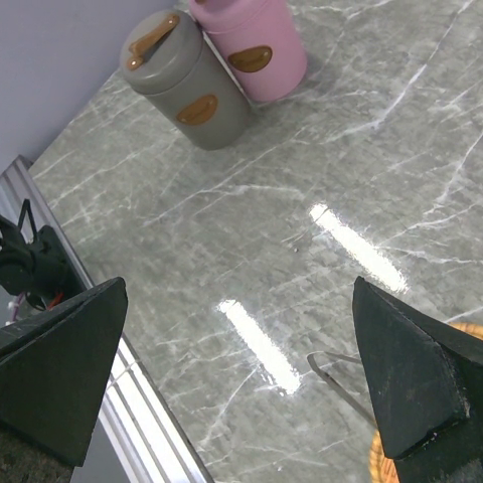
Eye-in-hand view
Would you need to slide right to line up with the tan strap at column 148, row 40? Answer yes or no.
No.
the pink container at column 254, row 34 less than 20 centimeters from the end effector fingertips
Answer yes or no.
No.
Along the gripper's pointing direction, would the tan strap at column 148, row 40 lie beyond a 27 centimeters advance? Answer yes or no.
Yes.
